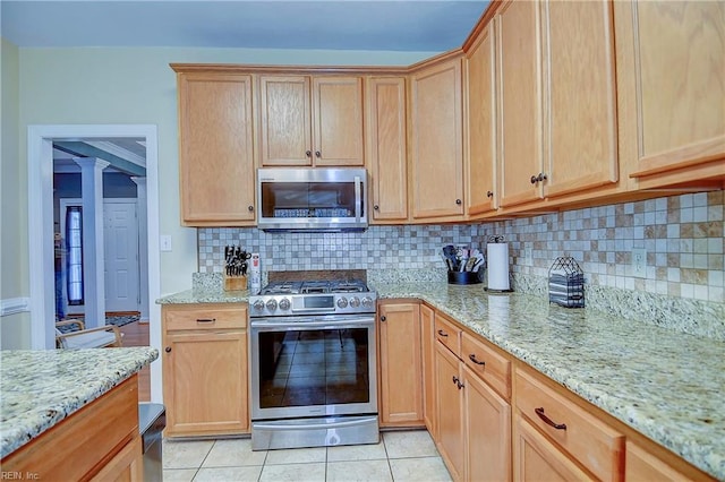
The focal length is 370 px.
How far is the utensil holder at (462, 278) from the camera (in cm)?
253.3
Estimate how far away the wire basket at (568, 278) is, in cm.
164.5
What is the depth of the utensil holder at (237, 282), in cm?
249.4
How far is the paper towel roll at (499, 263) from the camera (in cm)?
215.4
